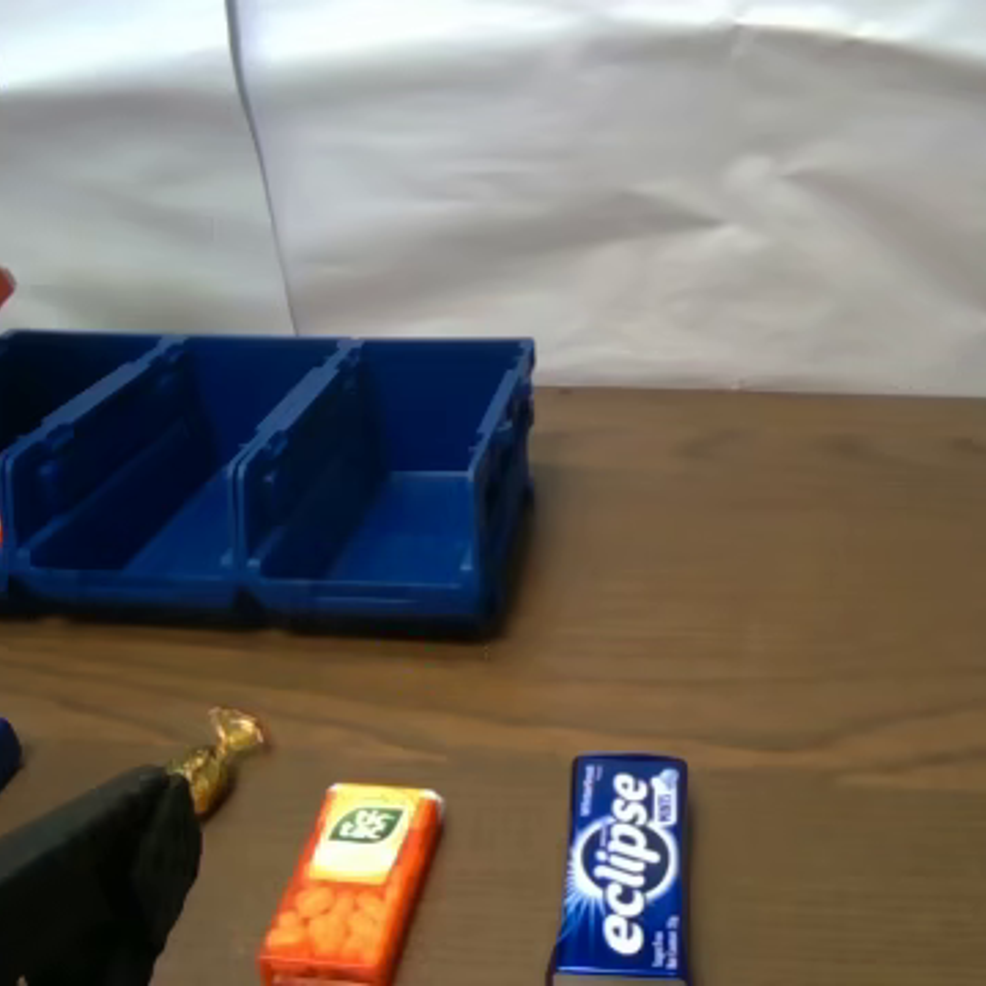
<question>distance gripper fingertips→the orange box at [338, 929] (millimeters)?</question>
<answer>196</answer>
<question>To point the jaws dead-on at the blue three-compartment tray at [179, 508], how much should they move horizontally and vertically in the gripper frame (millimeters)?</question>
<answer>242 left, 157 down</answer>
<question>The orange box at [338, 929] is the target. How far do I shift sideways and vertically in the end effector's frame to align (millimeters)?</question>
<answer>81 left, 153 down</answer>
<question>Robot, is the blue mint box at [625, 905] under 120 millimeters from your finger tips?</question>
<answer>No.</answer>
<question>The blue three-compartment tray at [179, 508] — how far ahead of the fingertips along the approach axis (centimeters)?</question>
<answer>34.4</answer>
